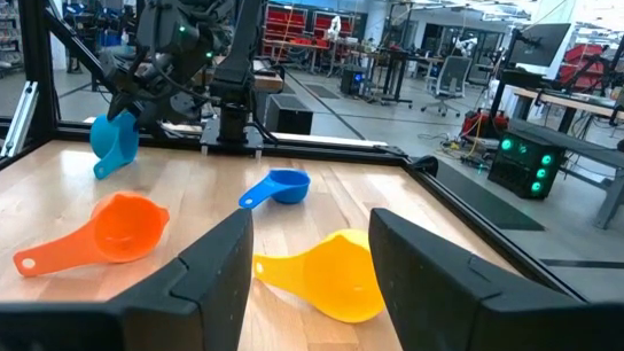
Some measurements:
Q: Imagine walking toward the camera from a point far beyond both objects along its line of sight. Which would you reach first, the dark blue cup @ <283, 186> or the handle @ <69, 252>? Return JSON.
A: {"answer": "the dark blue cup"}
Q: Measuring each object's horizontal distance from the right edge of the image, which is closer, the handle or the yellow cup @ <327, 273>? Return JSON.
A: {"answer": "the yellow cup"}
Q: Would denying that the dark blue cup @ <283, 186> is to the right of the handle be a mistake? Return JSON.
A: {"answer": "yes"}
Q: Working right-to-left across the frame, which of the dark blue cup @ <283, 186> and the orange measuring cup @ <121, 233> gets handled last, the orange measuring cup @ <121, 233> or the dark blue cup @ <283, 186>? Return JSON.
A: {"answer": "the orange measuring cup"}
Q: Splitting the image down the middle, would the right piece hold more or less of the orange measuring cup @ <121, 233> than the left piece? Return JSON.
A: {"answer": "less"}
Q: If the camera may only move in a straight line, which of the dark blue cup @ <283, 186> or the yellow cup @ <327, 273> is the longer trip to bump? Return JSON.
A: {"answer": "the dark blue cup"}
